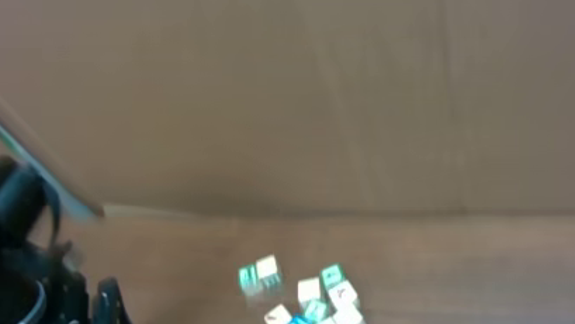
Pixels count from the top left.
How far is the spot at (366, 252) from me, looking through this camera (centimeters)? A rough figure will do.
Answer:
67
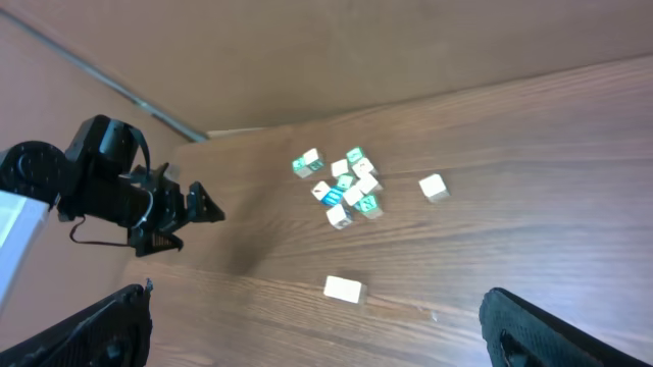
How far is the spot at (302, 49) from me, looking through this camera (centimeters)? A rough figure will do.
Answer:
60
